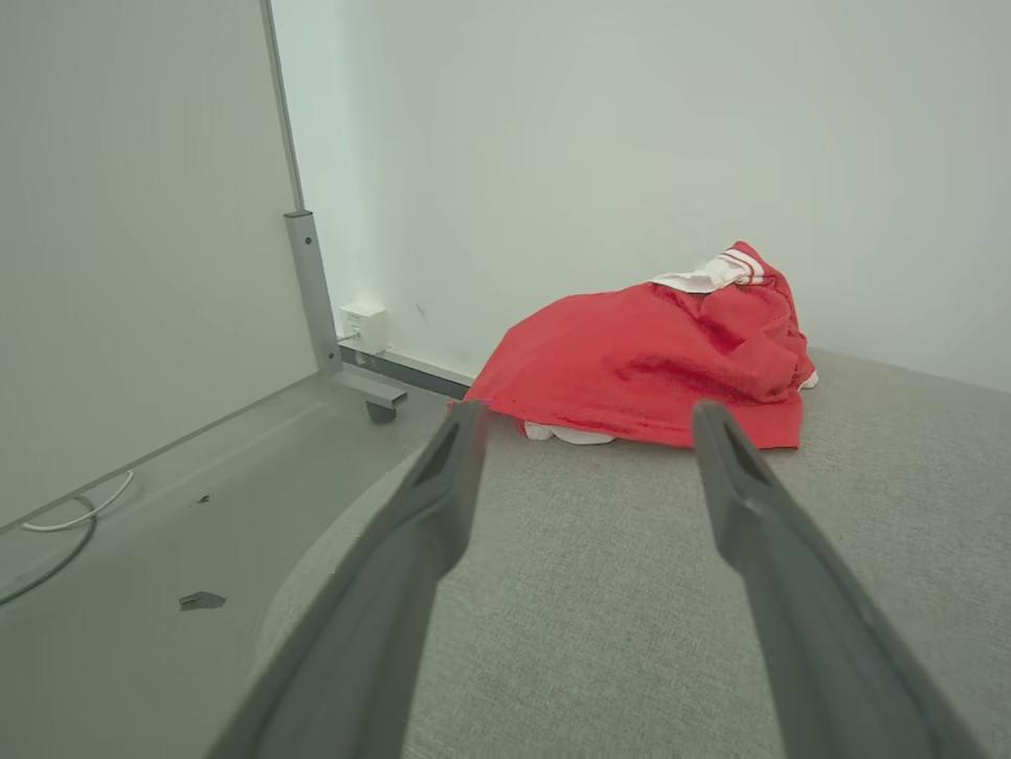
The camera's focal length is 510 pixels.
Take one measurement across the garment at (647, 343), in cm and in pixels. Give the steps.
Actual span ≈ 25.4 cm
Opposite edges: (501, 342), (805, 345)
Span in the image = √((805 - 501)² + (345 - 342)²) = 304 px
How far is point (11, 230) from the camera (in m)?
0.554
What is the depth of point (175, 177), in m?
0.693
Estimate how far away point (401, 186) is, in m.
0.922
